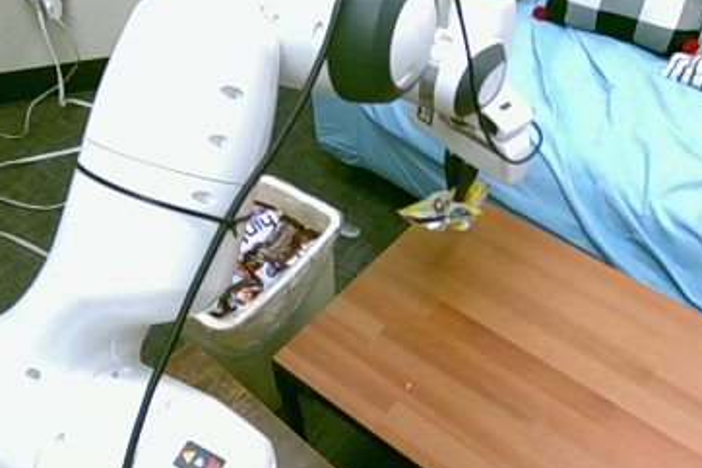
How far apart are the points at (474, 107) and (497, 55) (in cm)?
6.8
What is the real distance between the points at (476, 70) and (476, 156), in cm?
20.7
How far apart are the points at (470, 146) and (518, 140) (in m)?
0.081
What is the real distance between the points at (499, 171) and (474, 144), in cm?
5.3
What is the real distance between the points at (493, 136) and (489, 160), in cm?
5.6
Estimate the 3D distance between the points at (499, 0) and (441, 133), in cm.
24.1
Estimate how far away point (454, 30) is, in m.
0.903
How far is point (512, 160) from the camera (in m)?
1.015
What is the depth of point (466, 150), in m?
1.079
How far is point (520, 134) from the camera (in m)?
1.017
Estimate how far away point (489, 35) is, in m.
0.908
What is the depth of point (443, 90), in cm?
89.1
